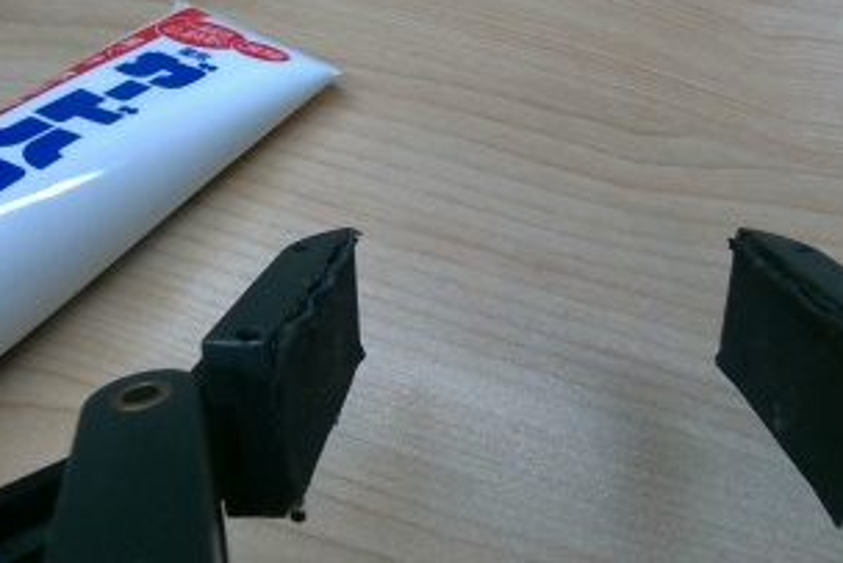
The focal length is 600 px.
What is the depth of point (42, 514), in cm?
6.2
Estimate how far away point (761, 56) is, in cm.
18.0
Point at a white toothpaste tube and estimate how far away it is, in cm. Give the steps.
Pixel: (34, 198)
Edges: (3, 111), (120, 252)
Apparent size = sqrt((120 - 3)^2 + (252 - 111)^2) = 183 px
Actual size: about 4.0 cm
Depth = focal length * actual size / apparent size = 600 * 4.0 / 183 = 13.1 cm
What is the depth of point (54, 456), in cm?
12.3
